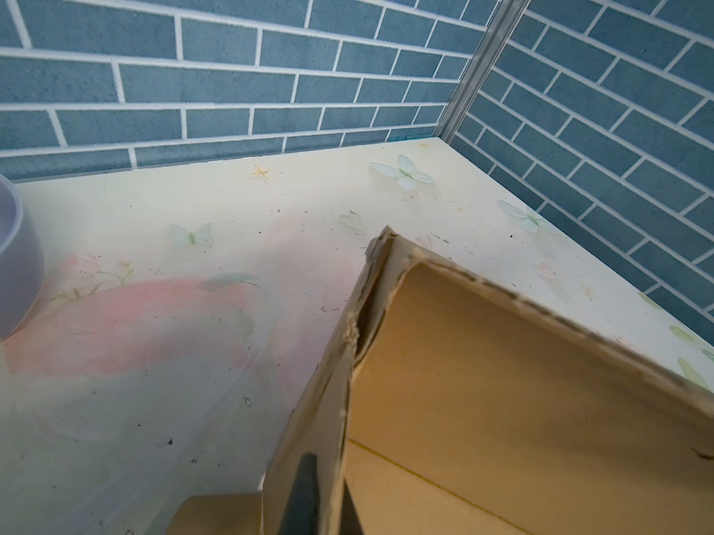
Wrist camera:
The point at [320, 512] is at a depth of 6.5 cm.
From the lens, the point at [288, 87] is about 42.9 cm away.
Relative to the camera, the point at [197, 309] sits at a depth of 23.8 cm.
